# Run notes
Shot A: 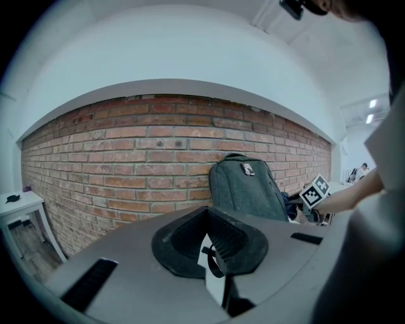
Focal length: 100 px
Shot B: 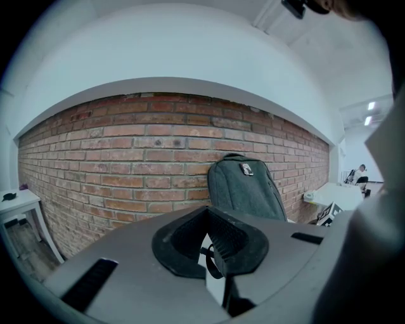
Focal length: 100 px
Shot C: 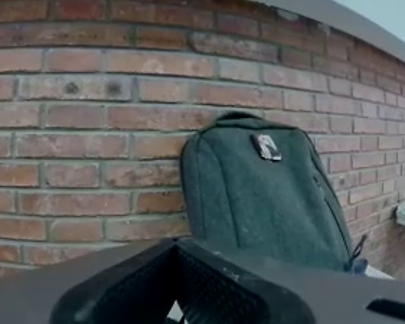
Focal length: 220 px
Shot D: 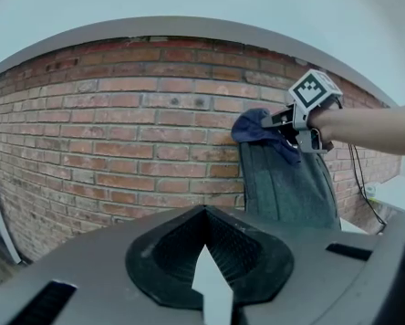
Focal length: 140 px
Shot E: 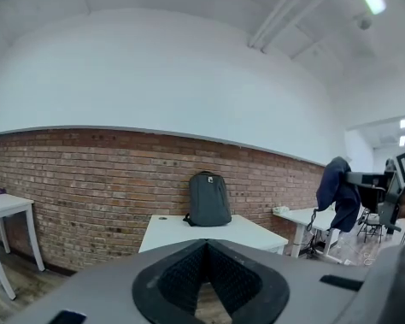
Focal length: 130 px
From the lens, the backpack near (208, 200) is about 83.4 centimetres away.
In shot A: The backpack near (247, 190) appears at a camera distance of 27.8 centimetres.
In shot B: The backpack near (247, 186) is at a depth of 29.0 centimetres.
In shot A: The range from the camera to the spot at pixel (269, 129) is 52.0 centimetres.
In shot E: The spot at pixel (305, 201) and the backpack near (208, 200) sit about 152.3 centimetres from each other.
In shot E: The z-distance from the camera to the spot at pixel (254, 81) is 116.6 centimetres.
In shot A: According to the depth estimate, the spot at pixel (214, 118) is 44.7 centimetres from the camera.
